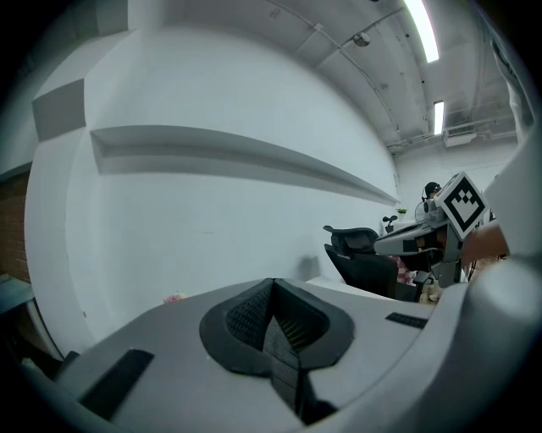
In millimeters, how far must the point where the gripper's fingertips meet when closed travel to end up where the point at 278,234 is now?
663

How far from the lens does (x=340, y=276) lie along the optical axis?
1.110 meters

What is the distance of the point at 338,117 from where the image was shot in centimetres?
109.7

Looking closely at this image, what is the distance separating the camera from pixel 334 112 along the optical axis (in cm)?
107.7

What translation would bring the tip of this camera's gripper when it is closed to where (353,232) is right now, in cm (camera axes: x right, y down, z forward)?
(36.8, 2.7, 42.2)

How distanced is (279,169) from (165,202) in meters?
0.673

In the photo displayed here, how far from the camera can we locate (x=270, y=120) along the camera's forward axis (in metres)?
0.617

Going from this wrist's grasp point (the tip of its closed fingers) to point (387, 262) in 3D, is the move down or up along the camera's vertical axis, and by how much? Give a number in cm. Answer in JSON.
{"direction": "down", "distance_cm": 15.3}

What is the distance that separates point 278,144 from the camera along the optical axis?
62.8 centimetres

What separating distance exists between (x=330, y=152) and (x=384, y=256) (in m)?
0.814

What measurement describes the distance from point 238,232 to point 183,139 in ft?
1.738

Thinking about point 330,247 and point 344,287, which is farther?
point 330,247

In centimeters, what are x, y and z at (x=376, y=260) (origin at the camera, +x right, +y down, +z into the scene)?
(47.7, 20.8, 47.3)

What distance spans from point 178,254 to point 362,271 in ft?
3.087

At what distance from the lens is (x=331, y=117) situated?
3.304 feet

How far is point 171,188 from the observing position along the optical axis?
1.613ft

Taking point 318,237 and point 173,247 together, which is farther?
point 318,237

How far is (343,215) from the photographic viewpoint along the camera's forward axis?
3.881 ft

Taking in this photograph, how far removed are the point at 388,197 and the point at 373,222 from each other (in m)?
1.126

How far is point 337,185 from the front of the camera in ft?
3.836

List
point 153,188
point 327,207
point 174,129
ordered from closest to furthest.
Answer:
point 174,129
point 153,188
point 327,207

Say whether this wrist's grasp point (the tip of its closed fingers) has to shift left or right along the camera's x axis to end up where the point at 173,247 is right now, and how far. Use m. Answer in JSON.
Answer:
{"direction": "left", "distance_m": 0.450}

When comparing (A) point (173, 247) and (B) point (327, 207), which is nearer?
(A) point (173, 247)

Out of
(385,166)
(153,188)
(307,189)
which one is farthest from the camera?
(385,166)

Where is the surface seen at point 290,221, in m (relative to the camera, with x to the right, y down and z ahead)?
(0.122, 0.042, 0.826)

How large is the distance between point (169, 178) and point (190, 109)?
0.327 m

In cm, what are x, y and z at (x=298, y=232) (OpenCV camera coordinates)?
(17.9, 11.3, 85.5)
